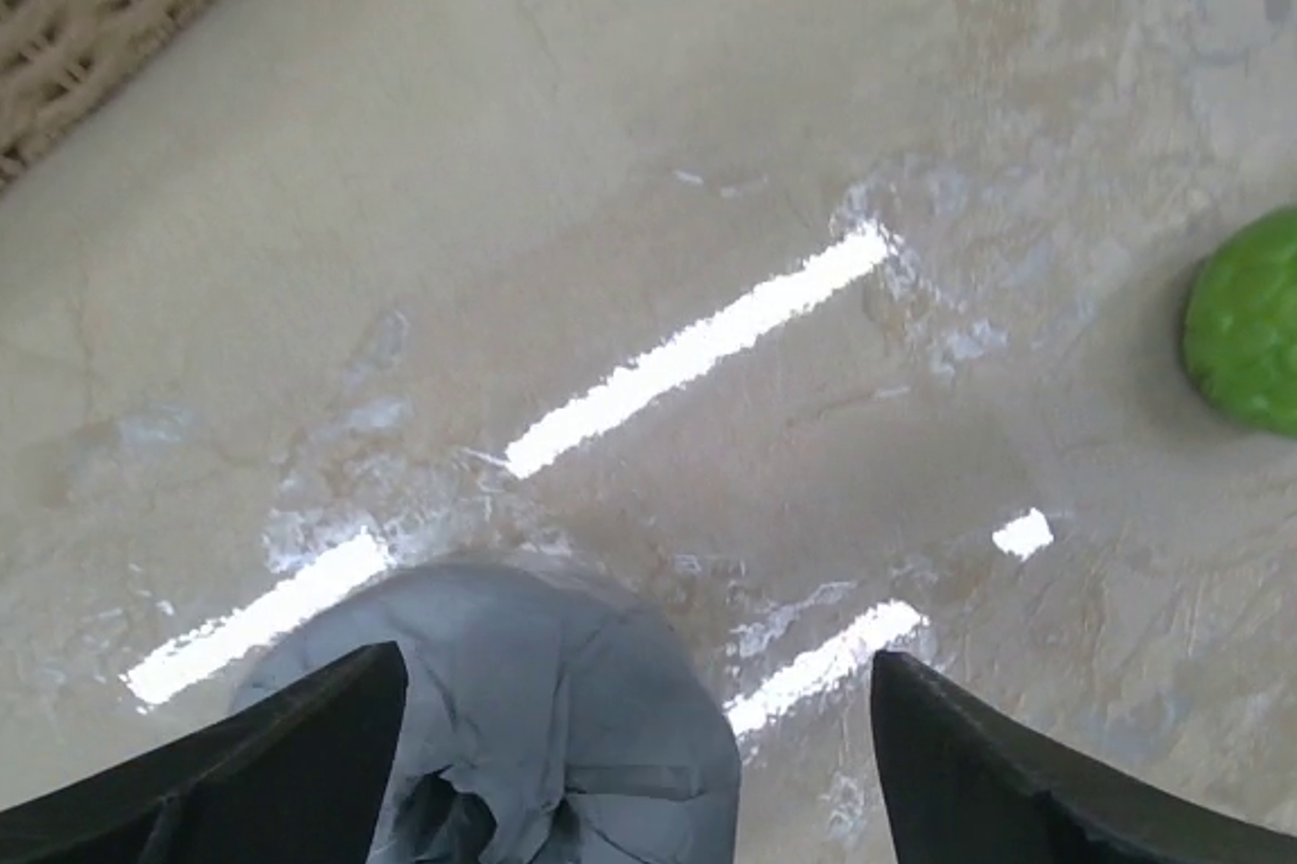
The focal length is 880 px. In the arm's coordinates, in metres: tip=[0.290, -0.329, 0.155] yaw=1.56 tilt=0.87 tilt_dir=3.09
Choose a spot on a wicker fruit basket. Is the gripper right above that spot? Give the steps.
Wicker fruit basket: at (39, 43)
Going straight down, the gripper lands at: (632, 649)
Error right in the picture ≈ -0.166 m
Error up in the picture ≈ 0.160 m
Picture right, in the arm's axes = (cos(yaw), sin(yaw)) = (cos(1.56), sin(1.56)) = (0.011, 1.000)
Picture up, in the arm's axes = (-sin(yaw), cos(yaw)) = (-1.000, 0.011)
Move = error right · picture right + error up · picture up = -0.166 · (0.011, 1.000) + 0.160 · (-1.000, 0.011) = (-0.162, -0.164) m
New position = tip + move = (0.290, -0.329) + (-0.162, -0.164) = (0.128, -0.493) m
Distance to move = √((-0.162)² + (-0.164)²) = 0.231 m
Lined up (within 0.02 m)? 0.231 ≥ 0.02, so no
